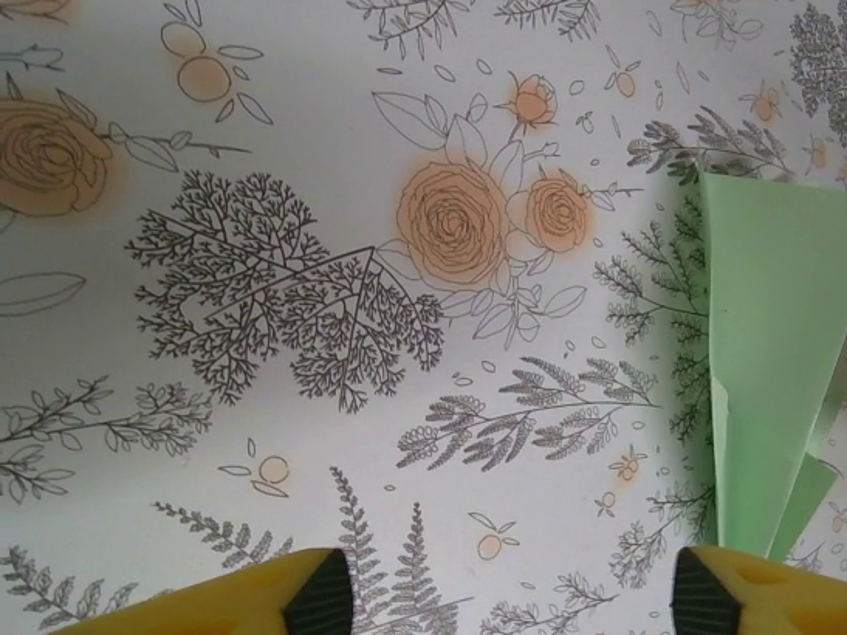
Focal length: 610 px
Check the distance from my fingertips to the line-drawn rose located at (53,160). Measure in centimetres.
It's 13.6 cm.

How far is the paper located at (790,245) from me, looking through this camera? Measure in centimetres.
It's about 23.6 cm away.

Relative to my gripper, is the paper located at (790,245) on the left or the right?
That's right.

